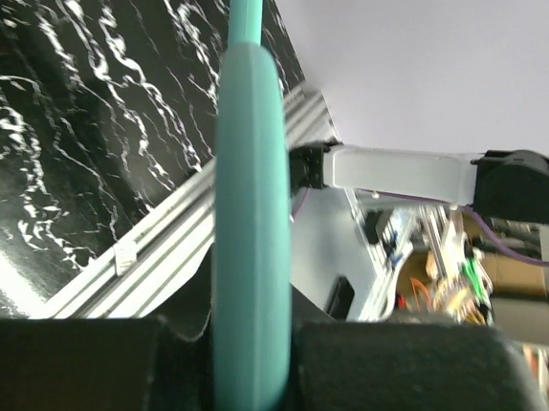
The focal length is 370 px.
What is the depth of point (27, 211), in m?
0.38
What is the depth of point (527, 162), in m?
0.39
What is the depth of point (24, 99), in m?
0.39
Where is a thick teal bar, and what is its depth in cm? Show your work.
Location: (252, 289)
Endpoints: (215, 234), (290, 234)
Size in pixels = 290 - 215 = 75 px
Real size ~ 1.2 cm
Distance from the camera = focal length * real size / size in pixels = 370 * 1.2 / 75 = 5.9 cm
